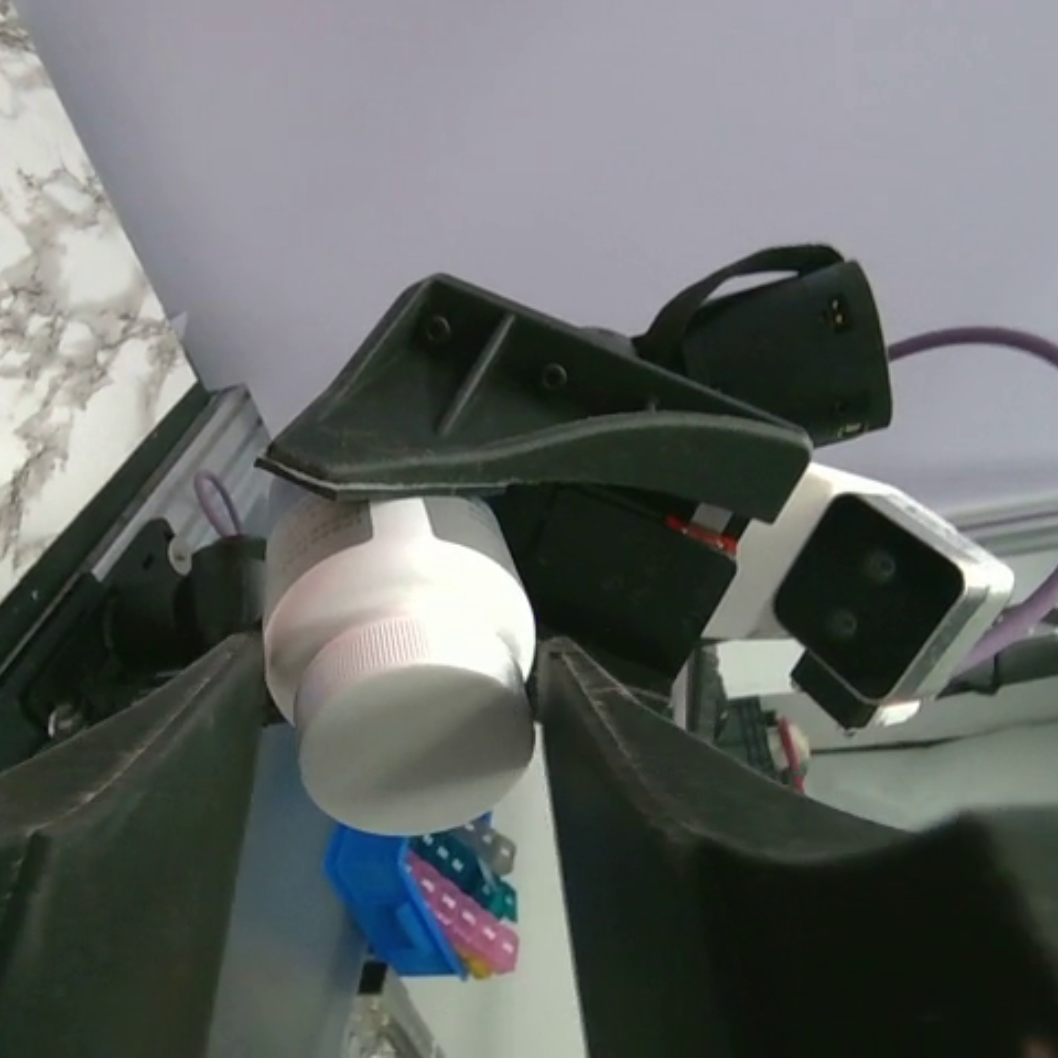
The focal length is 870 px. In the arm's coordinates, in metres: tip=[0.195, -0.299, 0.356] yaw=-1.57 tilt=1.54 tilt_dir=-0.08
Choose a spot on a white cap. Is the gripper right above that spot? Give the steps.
White cap: pixel (413, 715)
Going straight down, the gripper lands at: (398, 648)
Gap right in the image ≈ -0.006 m
Gap up in the image ≈ -0.016 m
Image right, in the arm's axes = (cos(yaw), sin(yaw)) = (cos(-1.57), sin(-1.57)) = (0.001, -1.000)
Image up, in the arm's axes = (-sin(yaw), cos(yaw)) = (1.000, 0.001)
Move = gap right · image right + gap up · image up = -0.006 · (0.001, -1.000) + (-0.016) · (1.000, 0.001) = (-0.016, 0.006) m
Target = tip + move = (0.195, -0.299) + (-0.016, 0.006) = (0.179, -0.293) m
Length of the move = √((-0.016)² + 0.006²) = 0.017 m
Lined up (within 0.02 m)? 0.017 < 0.02, so yes
